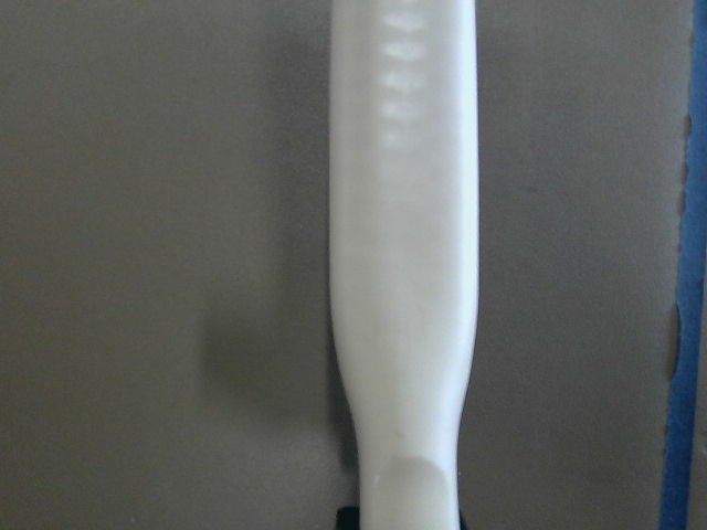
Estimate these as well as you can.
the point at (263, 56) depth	20 cm
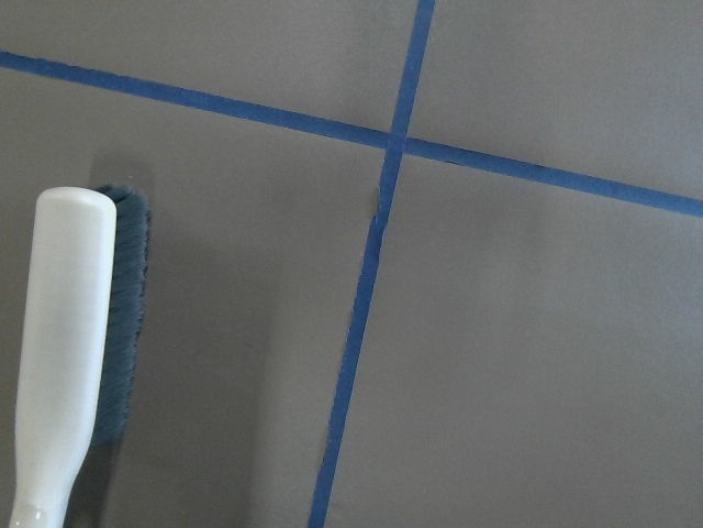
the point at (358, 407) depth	31 cm
